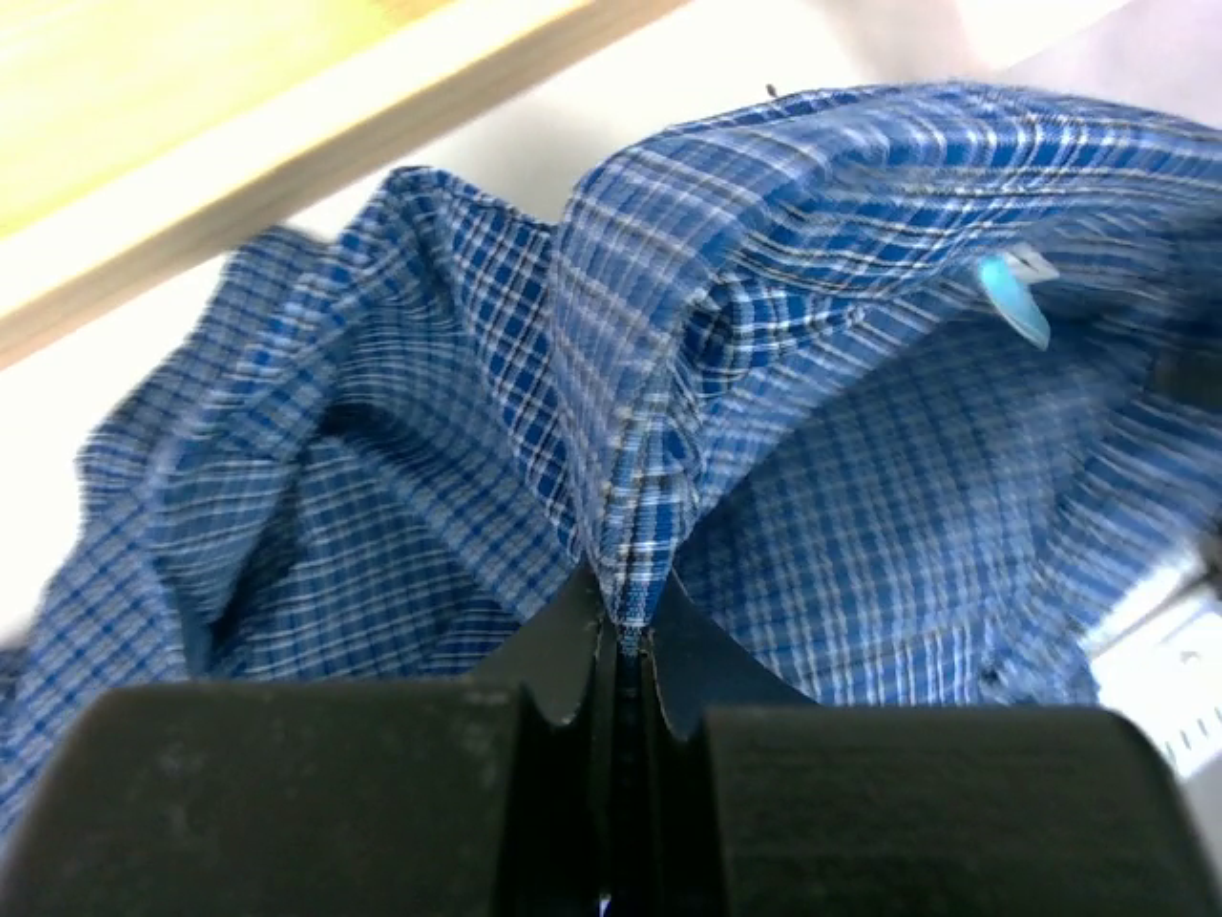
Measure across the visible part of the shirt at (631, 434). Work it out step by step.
Real span ≈ 31.4 cm
Edge pixels: (85, 498), (1155, 373)
Apparent span = √((1155 − 85)² + (498 − 373)²) = 1077 px
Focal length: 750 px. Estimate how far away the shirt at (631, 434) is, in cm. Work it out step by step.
Distance = focal length × real span ÷ apparent span = 750 × 31.4 ÷ 1077 = 21.9 cm
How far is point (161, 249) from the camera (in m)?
0.22
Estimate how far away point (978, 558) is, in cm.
19.5
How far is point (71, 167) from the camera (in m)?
0.24
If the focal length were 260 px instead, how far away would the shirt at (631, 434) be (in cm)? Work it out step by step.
Distance = focal length × real span ÷ apparent span = 260 × 31.4 ÷ 1077 = 7.6 cm
